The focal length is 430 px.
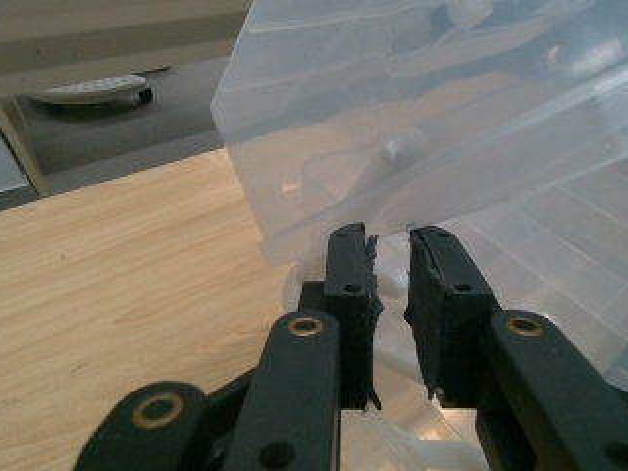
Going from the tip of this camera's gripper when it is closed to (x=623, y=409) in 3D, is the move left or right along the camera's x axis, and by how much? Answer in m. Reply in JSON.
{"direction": "right", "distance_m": 0.020}

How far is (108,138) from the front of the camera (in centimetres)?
163.7

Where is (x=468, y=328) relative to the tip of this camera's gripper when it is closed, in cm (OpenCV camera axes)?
(1.0, 0.9, -3.8)

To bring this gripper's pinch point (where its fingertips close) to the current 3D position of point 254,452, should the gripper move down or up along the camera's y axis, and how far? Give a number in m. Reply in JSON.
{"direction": "down", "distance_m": 0.017}

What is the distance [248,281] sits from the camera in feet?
1.15

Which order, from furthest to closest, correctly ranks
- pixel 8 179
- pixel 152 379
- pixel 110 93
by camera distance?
pixel 110 93 → pixel 8 179 → pixel 152 379

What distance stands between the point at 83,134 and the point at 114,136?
117mm

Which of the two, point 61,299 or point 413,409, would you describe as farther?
point 61,299

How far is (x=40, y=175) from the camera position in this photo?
1357 millimetres

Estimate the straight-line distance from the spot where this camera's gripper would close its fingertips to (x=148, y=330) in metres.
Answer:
0.25

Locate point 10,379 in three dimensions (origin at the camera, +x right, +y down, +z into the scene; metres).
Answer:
(-0.197, 0.094, 0.291)

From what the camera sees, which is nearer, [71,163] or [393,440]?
[393,440]

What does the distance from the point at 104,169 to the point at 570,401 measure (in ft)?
5.35

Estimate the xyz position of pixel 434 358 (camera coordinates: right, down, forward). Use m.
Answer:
(0.023, 0.023, 0.079)

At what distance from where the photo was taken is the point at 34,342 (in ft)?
1.02

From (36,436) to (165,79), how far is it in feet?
6.57

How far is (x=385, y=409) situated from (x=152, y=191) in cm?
30.9

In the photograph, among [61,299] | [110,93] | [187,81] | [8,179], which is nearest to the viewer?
[61,299]

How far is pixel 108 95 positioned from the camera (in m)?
1.73

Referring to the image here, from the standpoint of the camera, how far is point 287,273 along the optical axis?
0.35 metres

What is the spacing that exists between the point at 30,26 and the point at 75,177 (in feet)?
1.57

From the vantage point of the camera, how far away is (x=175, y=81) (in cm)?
199.8

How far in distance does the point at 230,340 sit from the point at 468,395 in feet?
0.83

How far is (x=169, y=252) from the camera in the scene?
1.232 feet

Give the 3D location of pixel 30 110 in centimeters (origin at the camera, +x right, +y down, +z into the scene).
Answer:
(-112.9, -49.9, 177.4)

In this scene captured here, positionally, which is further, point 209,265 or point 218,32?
point 218,32

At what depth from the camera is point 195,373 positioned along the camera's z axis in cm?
29.2
